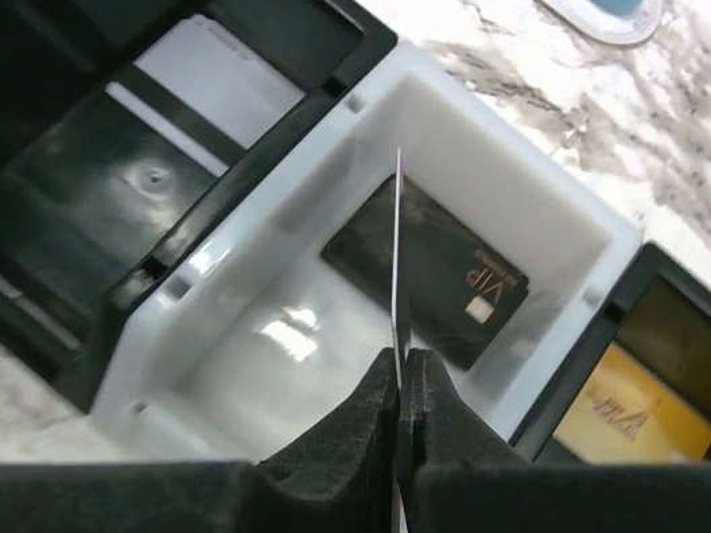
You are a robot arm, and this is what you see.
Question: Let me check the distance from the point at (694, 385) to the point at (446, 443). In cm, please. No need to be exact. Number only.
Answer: 23

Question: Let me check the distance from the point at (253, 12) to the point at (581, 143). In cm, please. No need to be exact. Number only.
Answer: 18

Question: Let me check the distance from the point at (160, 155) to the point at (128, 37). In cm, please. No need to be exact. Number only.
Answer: 5

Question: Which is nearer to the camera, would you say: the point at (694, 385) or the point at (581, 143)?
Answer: point at (694, 385)

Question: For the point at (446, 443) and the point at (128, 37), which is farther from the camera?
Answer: point at (128, 37)

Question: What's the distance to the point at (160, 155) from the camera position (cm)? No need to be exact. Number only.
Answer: 29

